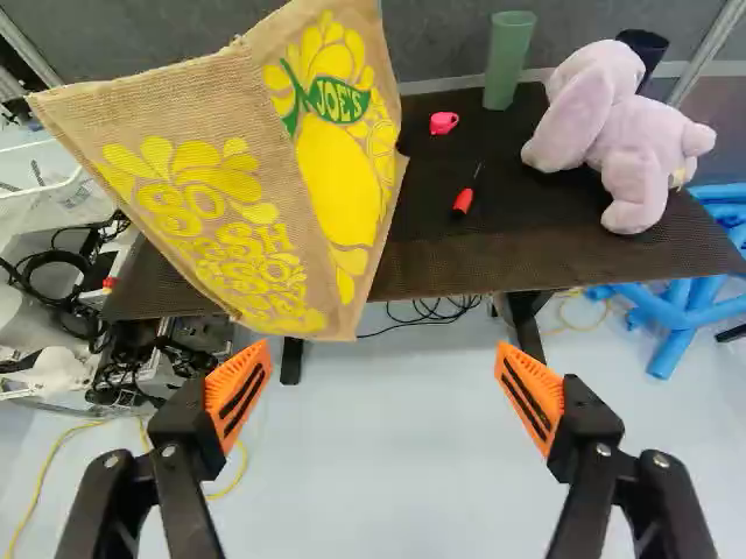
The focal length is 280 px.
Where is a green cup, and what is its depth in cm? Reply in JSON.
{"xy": [509, 58], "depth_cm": 58.7}
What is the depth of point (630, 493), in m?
0.102
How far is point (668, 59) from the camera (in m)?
0.747
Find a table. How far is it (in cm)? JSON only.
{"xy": [512, 250], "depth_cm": 46.8}
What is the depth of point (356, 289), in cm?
43.0
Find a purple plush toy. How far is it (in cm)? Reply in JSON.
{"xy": [624, 134], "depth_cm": 41.9}
